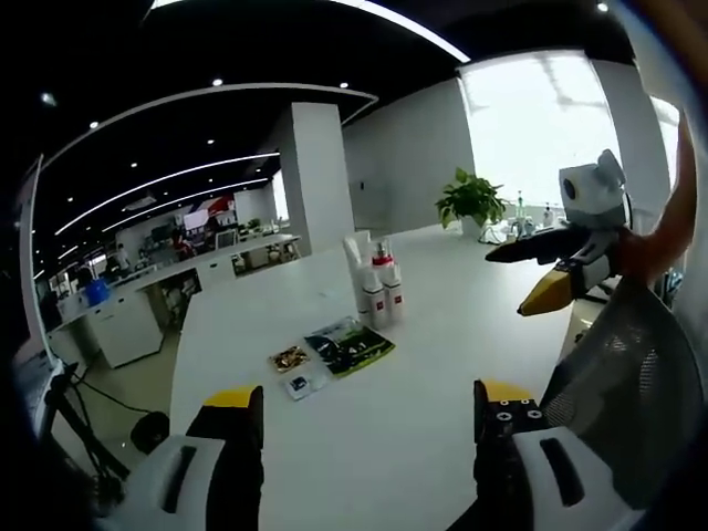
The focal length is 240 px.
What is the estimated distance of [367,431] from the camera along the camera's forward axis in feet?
0.747

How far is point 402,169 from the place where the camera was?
3025 millimetres

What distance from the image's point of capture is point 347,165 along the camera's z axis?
12.557 ft

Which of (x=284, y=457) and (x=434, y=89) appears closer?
(x=284, y=457)

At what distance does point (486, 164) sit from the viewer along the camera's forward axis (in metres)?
2.152

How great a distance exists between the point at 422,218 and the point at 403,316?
9.213 feet

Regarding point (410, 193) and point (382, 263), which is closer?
point (382, 263)

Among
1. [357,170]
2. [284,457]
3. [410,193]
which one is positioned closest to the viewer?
[284,457]

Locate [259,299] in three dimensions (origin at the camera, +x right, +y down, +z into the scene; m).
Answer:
(-0.338, 0.062, 0.691)

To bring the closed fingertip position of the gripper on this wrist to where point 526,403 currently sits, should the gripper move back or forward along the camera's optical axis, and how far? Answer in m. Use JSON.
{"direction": "back", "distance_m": 0.052}

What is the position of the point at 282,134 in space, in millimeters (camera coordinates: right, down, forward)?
(-1144, -2010, 2635)

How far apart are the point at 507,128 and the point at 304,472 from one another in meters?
2.919

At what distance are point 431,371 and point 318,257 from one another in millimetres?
939

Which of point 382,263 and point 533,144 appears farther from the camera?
point 533,144

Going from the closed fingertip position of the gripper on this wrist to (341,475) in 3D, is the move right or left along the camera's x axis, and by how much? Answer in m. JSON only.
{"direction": "left", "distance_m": 0.022}

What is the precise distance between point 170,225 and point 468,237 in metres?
5.876

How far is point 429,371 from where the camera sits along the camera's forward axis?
31.3 centimetres

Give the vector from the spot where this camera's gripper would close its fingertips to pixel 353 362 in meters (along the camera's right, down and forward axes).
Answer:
(-0.016, 0.080, 0.231)

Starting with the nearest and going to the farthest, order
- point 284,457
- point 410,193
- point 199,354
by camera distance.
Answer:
1. point 284,457
2. point 199,354
3. point 410,193

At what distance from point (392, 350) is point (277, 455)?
245 millimetres

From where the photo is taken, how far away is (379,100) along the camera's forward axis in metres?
2.834

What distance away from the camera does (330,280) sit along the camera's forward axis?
2.558 feet

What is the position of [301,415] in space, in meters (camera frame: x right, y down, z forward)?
(-0.083, 0.176, 0.259)

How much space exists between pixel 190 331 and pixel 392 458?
0.618m

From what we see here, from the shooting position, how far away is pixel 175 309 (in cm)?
269.0

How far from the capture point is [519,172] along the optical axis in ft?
6.164

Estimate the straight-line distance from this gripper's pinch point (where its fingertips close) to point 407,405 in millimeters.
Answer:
180
